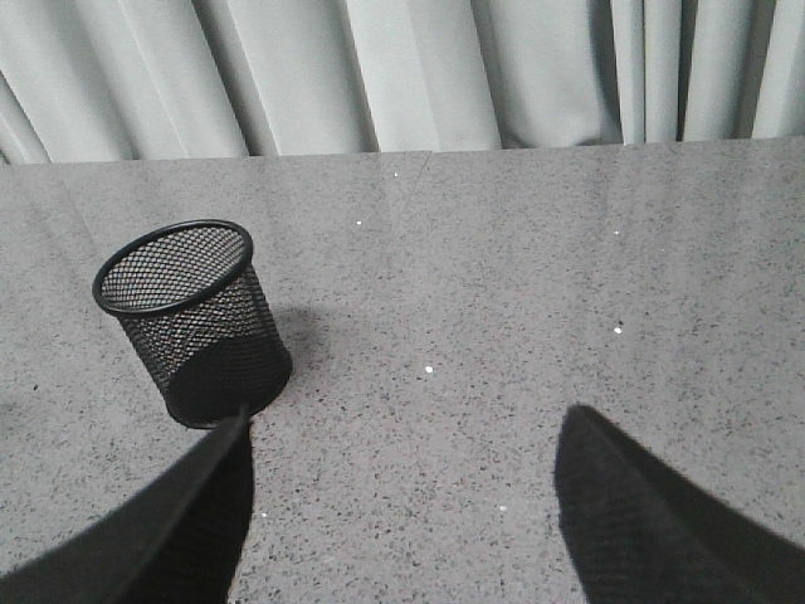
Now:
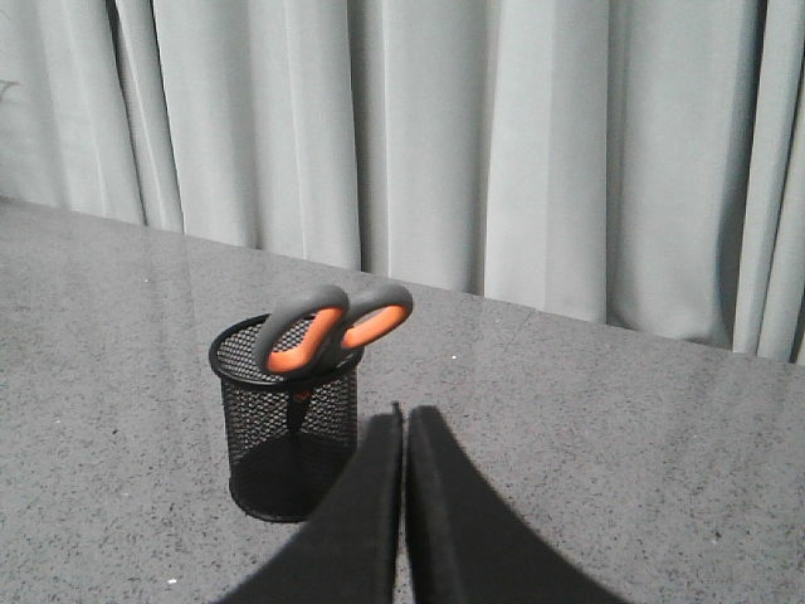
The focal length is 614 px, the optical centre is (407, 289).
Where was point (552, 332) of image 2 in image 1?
[451, 171]
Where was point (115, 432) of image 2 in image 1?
[35, 387]
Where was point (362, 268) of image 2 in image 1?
[250, 152]
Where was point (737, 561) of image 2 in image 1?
[639, 341]
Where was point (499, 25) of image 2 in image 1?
out of view
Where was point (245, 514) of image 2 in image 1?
[186, 427]
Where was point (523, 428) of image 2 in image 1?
[436, 274]
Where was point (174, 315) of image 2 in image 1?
[63, 254]
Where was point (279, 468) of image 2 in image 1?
[203, 379]
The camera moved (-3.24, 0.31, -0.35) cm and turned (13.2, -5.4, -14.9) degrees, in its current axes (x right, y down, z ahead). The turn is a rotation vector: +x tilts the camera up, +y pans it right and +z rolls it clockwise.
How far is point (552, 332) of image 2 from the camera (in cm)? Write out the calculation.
In image 1: (451, 171)
Lens distortion: small
Corrected for the turn = (451, 171) rotated by (-13.2, 5.4, 14.9) degrees = (519, 335)
Disparity in x = 519 - 552 = -33 px
Pixels from centre = 519 - 407 = 112 px
Depth = (focal length * move right - pixels from centre * move ahead) / disparity = (614 * (-3.24) - 112 * (-0.35)) / (-33) = (-1989.36 - (-39.2)) / (-33) = -1950.16 / (-33) = 59.1 cm
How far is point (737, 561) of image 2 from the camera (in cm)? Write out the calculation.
In image 1: (639, 341)
Lens distortion: small
Corrected for the turn = (639, 341) rotated by (-13.2, 5.4, 14.9) degrees = (681, 567)
Disparity in x = 681 - 737 = -56 px
Pixels from centre = 681 - 407 = 274 px
Depth = (focal length * move right - pixels from centre * move ahead) / disparity = (614 * (-3.24) - 274 * (-0.35)) / (-56) = (-1989.36 - (-95.9)) / (-56) = -1893.46 / (-56) = 33.8 cm
